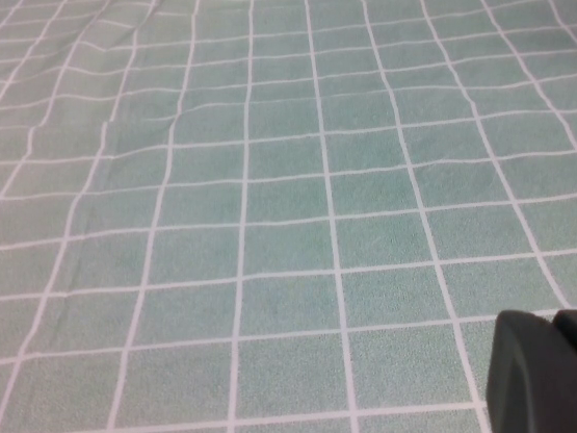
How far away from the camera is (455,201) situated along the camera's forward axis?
334 mm

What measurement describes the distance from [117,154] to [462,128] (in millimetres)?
214

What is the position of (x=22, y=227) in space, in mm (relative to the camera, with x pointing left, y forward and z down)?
(147, 354, 6)

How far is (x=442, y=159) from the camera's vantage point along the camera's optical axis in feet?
1.190

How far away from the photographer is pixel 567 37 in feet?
1.497

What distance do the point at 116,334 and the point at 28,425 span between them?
51mm

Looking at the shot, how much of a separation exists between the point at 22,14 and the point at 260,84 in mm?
276

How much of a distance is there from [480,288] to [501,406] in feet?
0.613

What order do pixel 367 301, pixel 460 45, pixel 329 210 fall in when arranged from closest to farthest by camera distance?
pixel 367 301, pixel 329 210, pixel 460 45

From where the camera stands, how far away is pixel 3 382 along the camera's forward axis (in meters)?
0.275

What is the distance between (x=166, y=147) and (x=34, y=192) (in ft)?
0.269

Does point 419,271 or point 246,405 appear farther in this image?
point 419,271

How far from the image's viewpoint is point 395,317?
27.8 cm

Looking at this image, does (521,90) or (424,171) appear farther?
(521,90)

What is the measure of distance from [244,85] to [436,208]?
0.186 meters

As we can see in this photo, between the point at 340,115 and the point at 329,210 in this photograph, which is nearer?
the point at 329,210

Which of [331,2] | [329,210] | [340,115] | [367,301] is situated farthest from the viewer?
[331,2]

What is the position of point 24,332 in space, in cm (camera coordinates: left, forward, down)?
(12.2, 29.5, 5.4)

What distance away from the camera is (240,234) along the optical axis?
1.086 feet

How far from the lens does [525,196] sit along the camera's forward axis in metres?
0.331

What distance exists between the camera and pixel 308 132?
0.398m

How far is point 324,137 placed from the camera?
1.284ft

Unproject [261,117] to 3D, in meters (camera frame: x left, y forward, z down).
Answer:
(0.018, 0.418, -0.066)
